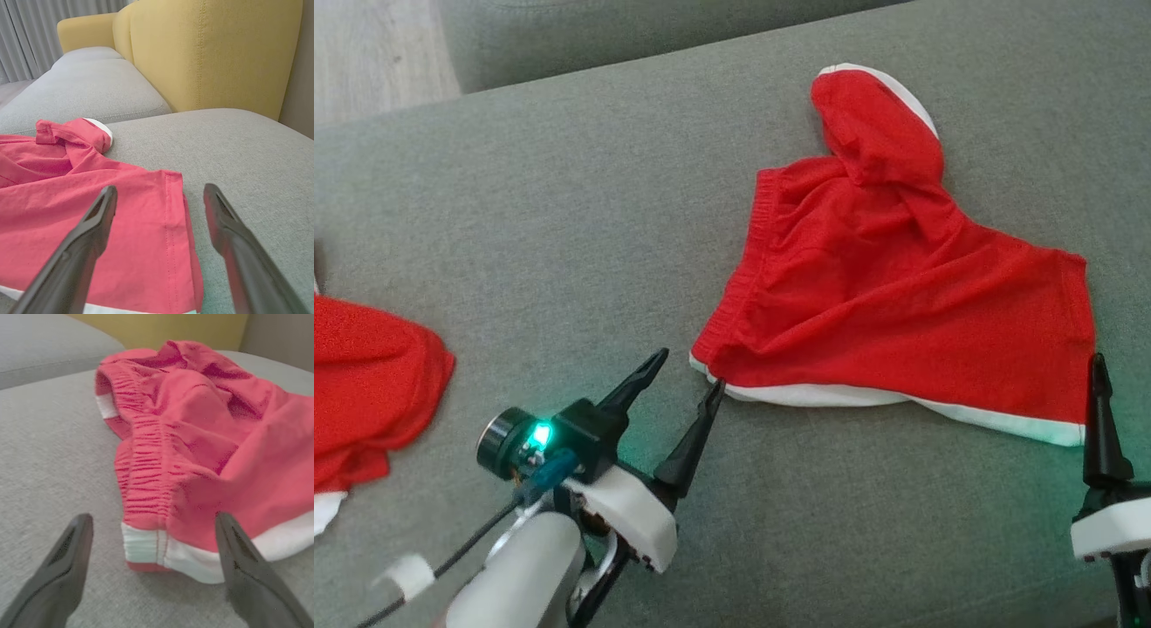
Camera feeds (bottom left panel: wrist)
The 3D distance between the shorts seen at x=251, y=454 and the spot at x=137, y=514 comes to 8 cm.
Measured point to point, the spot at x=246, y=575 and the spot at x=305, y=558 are 12 cm apart.
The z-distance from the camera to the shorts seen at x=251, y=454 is 17 cm.
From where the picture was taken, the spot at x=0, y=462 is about 20 cm away.
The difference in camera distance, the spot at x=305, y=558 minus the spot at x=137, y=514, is 5 cm.
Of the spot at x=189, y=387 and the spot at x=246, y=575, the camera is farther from the spot at x=189, y=387.
